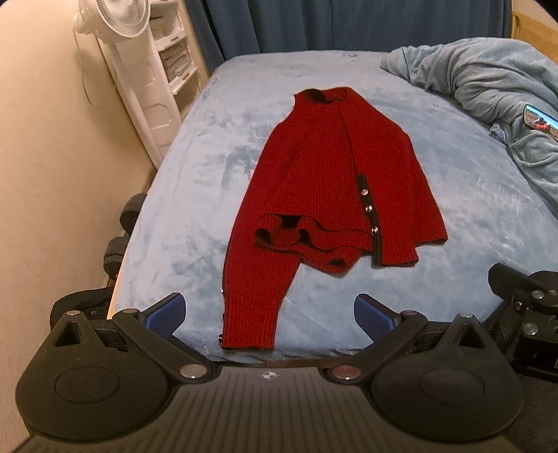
[request] Estimate the distance between the camera and the bed @ (195, 194).
[reply] 20.9 inches
[request] What is the distance between the camera and the point at (241, 329)?
[reply] 13.3 inches
[request] Is the point at (465, 205) nearer the camera than the point at (300, 314) is? Write 1 for yes and 0 for no.
[reply] 0
